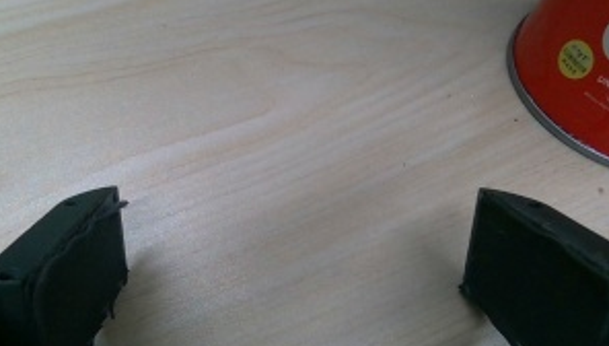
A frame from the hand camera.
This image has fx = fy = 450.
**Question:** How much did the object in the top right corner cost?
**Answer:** Can't tell from the photo

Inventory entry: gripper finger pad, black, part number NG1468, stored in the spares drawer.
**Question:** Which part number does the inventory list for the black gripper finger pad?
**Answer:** The part number listed is NG1468.

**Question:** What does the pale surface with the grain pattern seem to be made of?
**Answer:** Wood, or a wood-look laminate

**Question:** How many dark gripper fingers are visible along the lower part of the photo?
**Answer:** Two

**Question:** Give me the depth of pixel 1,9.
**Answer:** Seen from the camera, pixel 1,9 lies at a depth of 0.138 metres.

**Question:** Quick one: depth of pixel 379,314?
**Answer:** From where the picture was taken, pixel 379,314 is about 0.100 metres away.

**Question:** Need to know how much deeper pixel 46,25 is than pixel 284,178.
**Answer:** The distance from the camera to pixel 46,25 exceeds that to pixel 284,178 by 0.021 metres.

